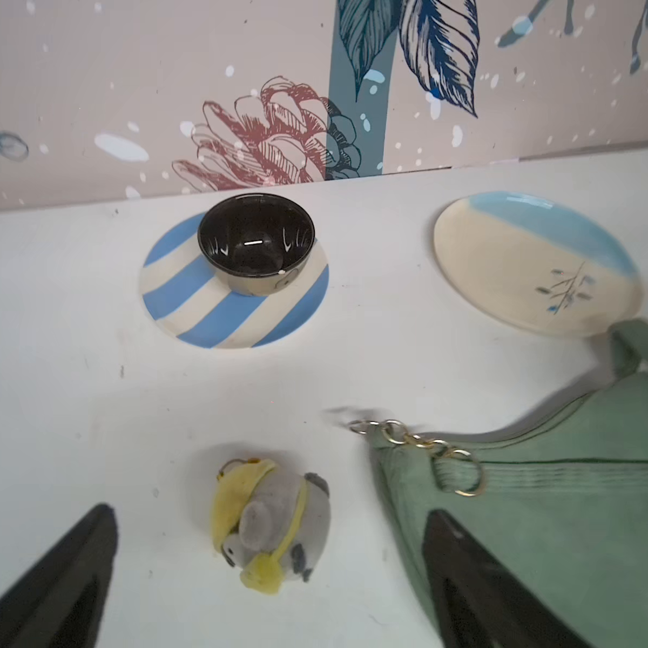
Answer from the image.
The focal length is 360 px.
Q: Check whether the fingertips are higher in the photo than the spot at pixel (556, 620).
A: yes
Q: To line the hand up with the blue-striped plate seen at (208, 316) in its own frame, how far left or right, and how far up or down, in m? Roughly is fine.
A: 0.06 metres left, 0.08 metres down
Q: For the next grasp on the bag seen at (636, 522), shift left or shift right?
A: right
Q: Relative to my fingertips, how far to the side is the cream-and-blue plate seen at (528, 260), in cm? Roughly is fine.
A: 28 centimetres right
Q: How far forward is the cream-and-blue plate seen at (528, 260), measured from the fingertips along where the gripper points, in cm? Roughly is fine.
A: 32 centimetres
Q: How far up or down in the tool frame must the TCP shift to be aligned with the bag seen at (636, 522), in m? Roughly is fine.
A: 0.15 metres down
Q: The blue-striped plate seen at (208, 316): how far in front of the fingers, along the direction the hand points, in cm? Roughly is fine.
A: 26 centimetres
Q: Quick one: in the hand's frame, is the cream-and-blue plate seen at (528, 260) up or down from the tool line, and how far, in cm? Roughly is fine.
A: 4 centimetres down
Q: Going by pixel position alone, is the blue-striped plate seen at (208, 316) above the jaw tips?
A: yes
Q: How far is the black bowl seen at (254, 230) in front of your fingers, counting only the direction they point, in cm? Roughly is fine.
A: 32 centimetres
